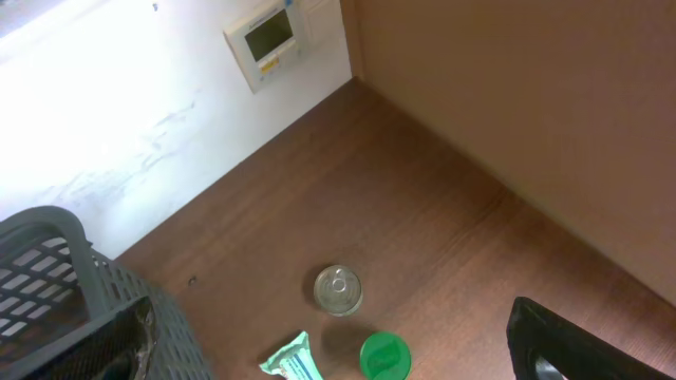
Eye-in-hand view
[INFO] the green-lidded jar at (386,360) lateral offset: 6.3 centimeters to the right
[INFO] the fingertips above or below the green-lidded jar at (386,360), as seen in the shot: above
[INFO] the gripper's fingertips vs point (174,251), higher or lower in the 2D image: lower
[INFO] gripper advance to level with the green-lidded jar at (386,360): 23.2 centimeters
